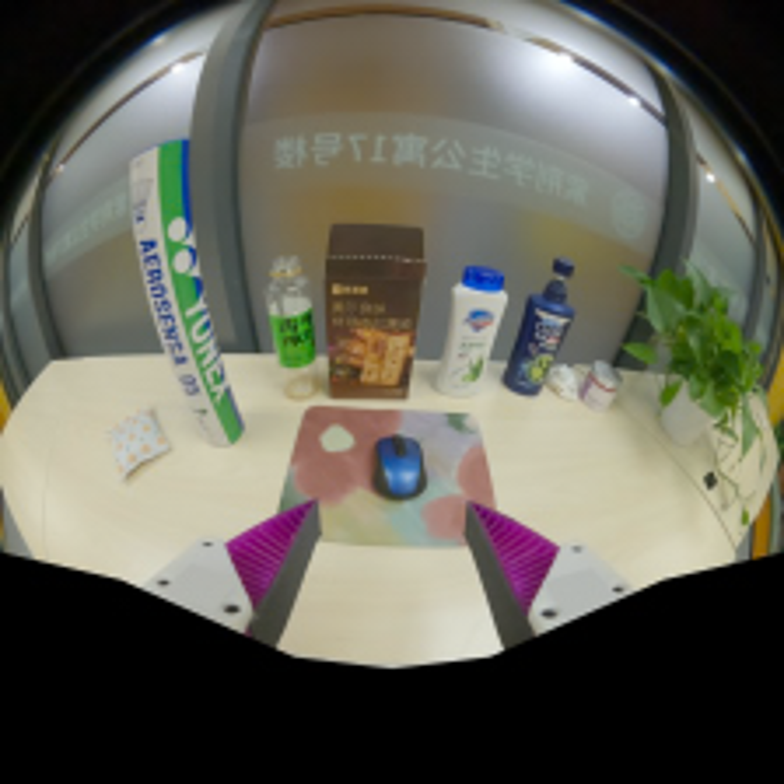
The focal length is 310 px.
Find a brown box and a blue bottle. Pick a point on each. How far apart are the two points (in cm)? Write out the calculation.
Brown box: at (372, 274), depth: about 33.6 cm
Blue bottle: at (547, 316), depth: about 39.7 cm
Offset in the image plane: about 25.0 cm
Depth offset = 39.7 - 33.6 = 6.1 cm
Total distance = sqrt(offset in the image plane^2 + depth offset^2) = sqrt(25.0^2 + 6.1^2) = 25.7 cm
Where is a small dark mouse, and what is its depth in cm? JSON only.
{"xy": [397, 474], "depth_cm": 32.8}
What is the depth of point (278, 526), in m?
0.121
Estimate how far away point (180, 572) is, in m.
0.069
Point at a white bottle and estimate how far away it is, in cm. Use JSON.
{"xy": [481, 299], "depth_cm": 37.3}
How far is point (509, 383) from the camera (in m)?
0.499
